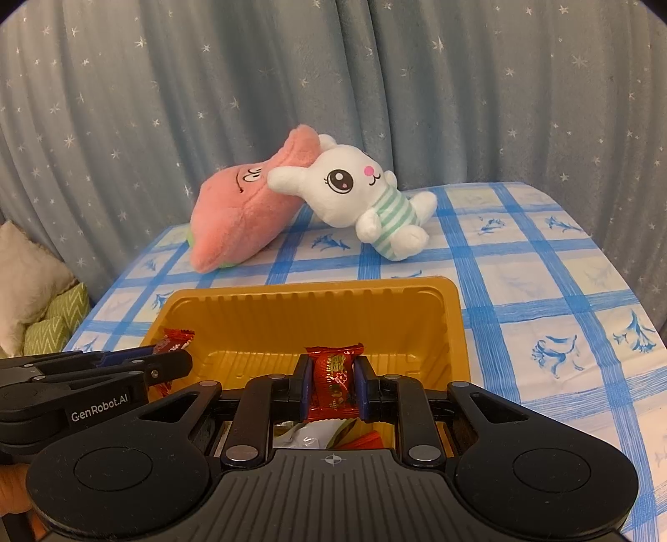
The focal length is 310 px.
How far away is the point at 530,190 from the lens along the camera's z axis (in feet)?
1.510

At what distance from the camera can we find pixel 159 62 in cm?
44.0

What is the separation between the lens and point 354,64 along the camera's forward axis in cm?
42.6

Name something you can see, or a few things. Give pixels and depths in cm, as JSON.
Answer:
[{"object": "table", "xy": [542, 292], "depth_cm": 28.1}]

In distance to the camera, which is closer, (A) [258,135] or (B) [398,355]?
(B) [398,355]

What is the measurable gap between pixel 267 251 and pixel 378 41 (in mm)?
415

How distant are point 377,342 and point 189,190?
575 mm

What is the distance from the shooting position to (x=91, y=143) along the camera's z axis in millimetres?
551

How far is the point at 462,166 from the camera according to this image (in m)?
0.498

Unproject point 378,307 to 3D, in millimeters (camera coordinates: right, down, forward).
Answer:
(36, 15, 244)

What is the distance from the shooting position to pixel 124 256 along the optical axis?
762mm

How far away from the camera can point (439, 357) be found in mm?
204

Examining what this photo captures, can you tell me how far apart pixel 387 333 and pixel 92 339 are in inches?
17.21

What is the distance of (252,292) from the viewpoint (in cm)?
26.7

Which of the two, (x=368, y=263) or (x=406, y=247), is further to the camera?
(x=368, y=263)

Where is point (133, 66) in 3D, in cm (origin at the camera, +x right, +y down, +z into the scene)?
(-42.0, -46.9, 42.9)

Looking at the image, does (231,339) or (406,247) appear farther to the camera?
(406,247)

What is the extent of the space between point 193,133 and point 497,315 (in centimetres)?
63.9
